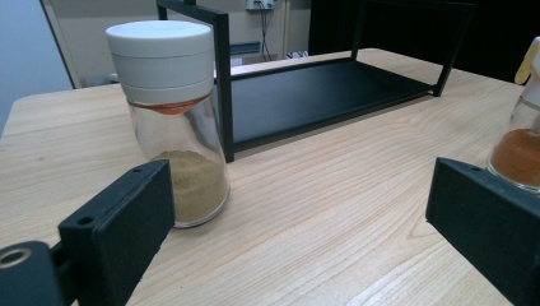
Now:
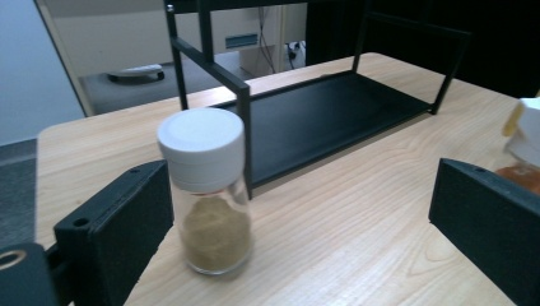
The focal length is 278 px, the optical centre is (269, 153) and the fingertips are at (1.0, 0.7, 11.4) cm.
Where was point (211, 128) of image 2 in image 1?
[173, 26]
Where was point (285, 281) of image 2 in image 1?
[263, 238]
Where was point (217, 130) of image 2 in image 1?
[179, 28]
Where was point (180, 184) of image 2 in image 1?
[130, 89]
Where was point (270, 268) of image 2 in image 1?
[247, 225]
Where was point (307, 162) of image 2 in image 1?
[297, 128]
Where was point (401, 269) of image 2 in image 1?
[401, 231]
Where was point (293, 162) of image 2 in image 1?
[282, 128]
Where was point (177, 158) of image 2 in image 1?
[126, 50]
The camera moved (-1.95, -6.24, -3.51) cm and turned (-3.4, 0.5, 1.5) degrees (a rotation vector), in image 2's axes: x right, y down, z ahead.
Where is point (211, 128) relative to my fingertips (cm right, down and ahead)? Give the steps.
Same point in image 1: (173, 26)
Lens distortion: small
Corrected for the turn = (173, 26) rotated by (3.4, -0.5, -1.5) degrees = (164, 8)
Disparity in y = 8 - 128 = -120 px
Pixels from centre = 8 - 153 = -145 px
Depth = (focal length * move down - pixels from centre * move ahead) / disparity = (278 * (-6.24) - (-145) * (-3.51)) / (-120) = (-1734.72 - 508.95) / (-120) = -2243.67 / (-120) = 18.7 cm
Right of the camera = (x - centre x) * depth / focal length = (211 - 269) * 18.7 / 278 = -3.9 cm
Down from the camera = (y - centre y) * depth / focal length = (128 - 153) * 18.7 / 278 = -1.7 cm
Offset = (right, down, depth) - fingertips = (-3.9, -1.7, 18.7) - (1.0, 0.7, 11.4) = (-4.9, -2.4, 7.3) cm
Between the fingers? no
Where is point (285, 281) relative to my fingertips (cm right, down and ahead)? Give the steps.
Same point in image 1: (263, 238)
Lens distortion: small
Corrected for the turn = (263, 238) rotated by (3.4, -0.5, -1.5) degrees = (263, 220)
Disparity in y = 220 - 281 = -61 px
Pixels from centre = 220 - 153 = 67 px
Depth = (focal length * move down - pixels from centre * move ahead) / disparity = (278 * (-6.24) - 67 * (-3.51)) / (-61) = (-1734.72 - (-235.17)) / (-61) = -1499.55 / (-61) = 24.6 cm
Right of the camera = (x - centre x) * depth / focal length = (285 - 269) * 24.6 / 278 = 1.4 cm
Down from the camera = (y - centre y) * depth / focal length = (281 - 153) * 24.6 / 278 = 11.3 cm
Offset = (right, down, depth) - fingertips = (1.4, 11.3, 24.6) - (1.0, 0.7, 11.4) = (0.4, 10.6, 13.2) cm
Between the fingers? no
